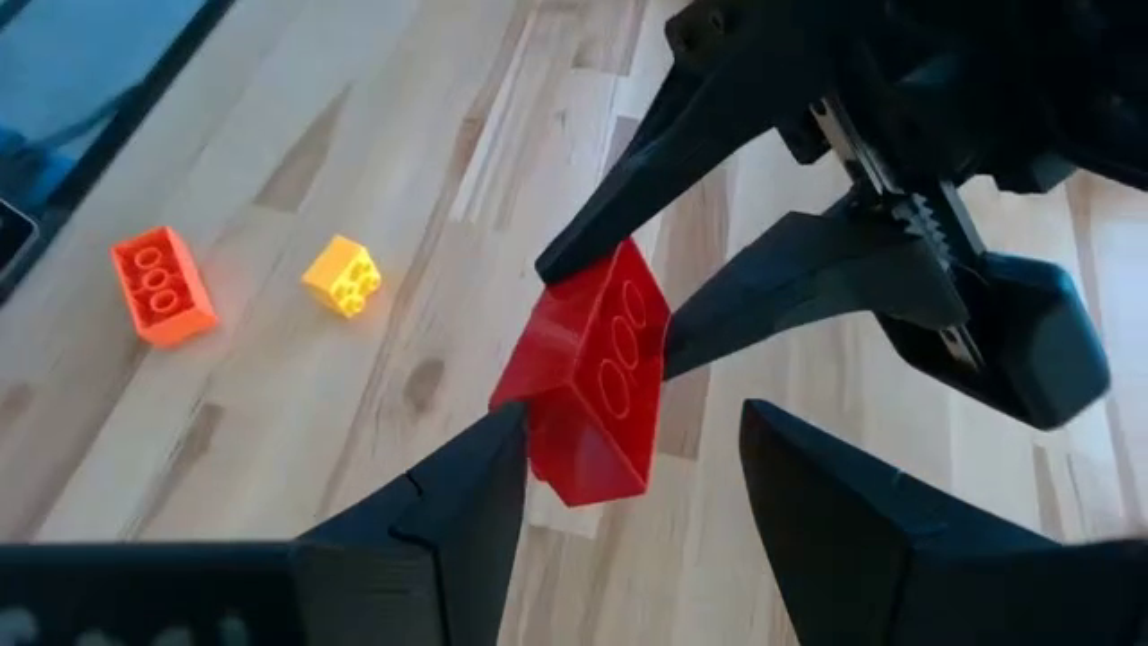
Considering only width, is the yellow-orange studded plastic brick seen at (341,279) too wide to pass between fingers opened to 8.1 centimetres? nope
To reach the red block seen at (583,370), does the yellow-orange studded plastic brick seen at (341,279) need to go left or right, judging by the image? right
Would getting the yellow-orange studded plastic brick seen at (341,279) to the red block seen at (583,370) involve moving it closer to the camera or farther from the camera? closer
